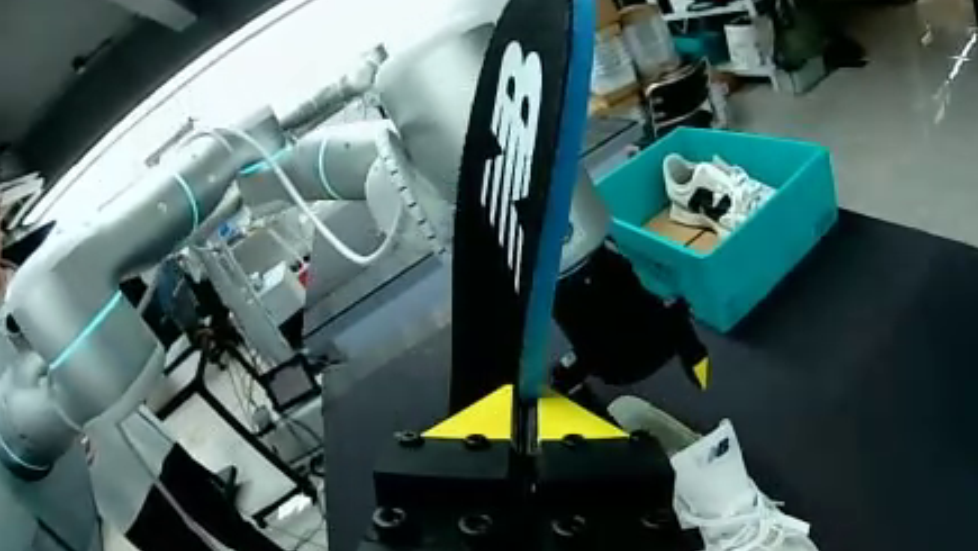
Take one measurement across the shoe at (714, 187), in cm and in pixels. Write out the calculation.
Physical size ~ 11.5 cm
Opposite edges: (703, 225), (722, 162)
Size in the image = sqrt((722 - 703)**2 + (225 - 162)**2) = 66 px
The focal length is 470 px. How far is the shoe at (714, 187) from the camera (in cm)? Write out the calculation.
Depth = focal length * physical size / size in the image = 470 * 11.5 / 66 = 81.9 cm
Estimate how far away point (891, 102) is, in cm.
221.0
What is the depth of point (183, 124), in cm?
166.5
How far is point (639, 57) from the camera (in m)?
2.89
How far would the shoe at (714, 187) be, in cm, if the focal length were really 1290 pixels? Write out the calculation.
Depth = focal length * physical size / size in the image = 1290 * 11.5 / 66 = 224.8 cm
